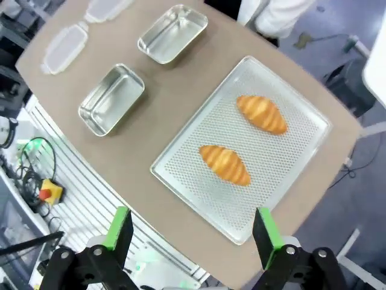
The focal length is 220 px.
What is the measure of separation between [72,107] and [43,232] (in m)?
0.51

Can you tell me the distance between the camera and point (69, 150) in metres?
0.75

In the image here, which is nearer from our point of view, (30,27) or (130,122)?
(130,122)

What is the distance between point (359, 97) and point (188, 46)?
102.7 cm

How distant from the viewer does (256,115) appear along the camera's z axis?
50.5 centimetres

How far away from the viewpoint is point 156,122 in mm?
575

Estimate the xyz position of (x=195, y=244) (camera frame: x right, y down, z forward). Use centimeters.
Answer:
(0.4, 24.8, 53.4)

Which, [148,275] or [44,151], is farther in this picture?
[44,151]

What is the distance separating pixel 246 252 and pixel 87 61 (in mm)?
747

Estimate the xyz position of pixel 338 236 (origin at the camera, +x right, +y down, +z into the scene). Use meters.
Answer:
(1.085, 0.648, 1.286)

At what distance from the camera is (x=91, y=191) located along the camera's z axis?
2.369ft

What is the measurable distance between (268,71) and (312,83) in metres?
0.14

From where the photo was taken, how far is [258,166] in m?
0.53

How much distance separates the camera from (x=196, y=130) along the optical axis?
56.0cm

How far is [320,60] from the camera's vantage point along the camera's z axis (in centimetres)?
141.1

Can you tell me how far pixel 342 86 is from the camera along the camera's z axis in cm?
101.7

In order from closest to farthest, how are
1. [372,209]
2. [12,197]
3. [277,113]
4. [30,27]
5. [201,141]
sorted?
[277,113]
[201,141]
[12,197]
[372,209]
[30,27]
